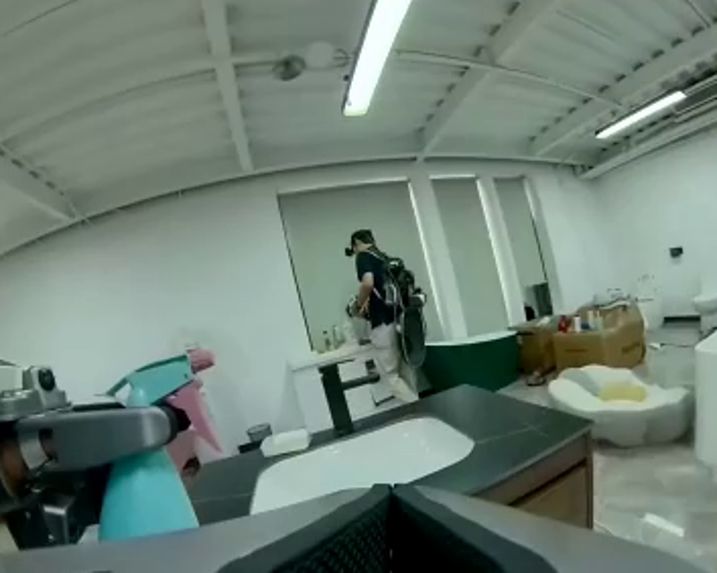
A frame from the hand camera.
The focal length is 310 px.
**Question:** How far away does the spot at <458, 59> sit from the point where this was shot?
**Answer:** 2.0 m

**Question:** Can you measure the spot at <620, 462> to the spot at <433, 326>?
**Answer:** 2.5 m

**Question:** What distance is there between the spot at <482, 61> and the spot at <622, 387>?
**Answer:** 2.6 m

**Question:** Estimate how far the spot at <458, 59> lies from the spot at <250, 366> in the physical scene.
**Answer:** 3.1 m

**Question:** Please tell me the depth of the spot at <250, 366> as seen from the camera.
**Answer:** 2.9 m

